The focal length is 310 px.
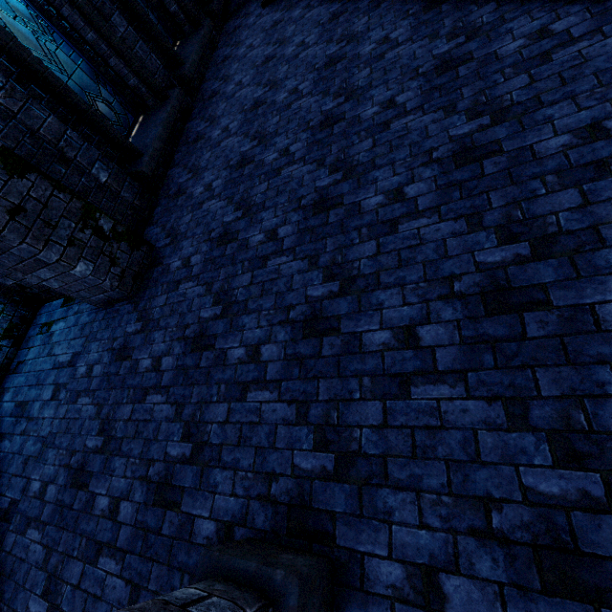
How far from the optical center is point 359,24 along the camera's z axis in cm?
494

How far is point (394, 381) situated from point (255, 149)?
13.9 feet

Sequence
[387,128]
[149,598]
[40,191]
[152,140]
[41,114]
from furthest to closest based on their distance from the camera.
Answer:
1. [152,140]
2. [41,114]
3. [40,191]
4. [387,128]
5. [149,598]

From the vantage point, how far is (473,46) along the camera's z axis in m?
3.42

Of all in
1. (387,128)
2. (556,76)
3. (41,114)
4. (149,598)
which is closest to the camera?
(149,598)

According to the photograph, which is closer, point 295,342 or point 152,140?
point 295,342

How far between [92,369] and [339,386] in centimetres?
390

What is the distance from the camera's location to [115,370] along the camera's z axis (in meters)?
4.14

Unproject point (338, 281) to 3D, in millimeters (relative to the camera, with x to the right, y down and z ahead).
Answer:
(317, -234, 2939)

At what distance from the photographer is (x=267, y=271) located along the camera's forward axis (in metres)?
3.50

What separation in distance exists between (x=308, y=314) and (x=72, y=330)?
4.72m

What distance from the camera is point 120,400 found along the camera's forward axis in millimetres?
3812

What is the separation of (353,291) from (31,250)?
3871mm

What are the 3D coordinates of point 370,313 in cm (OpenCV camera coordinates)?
(55, 6, 263)

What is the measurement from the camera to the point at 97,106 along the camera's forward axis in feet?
18.2

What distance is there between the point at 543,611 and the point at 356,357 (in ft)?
5.44

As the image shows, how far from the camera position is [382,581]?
6.00 ft

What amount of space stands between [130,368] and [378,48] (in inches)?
220

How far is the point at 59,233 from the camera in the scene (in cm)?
391

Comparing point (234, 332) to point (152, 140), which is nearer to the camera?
point (234, 332)

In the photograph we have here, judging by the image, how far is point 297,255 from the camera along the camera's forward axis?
3.36 m

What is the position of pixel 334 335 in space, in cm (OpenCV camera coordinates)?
(25, 26, 271)

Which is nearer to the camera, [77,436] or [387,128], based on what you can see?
[387,128]
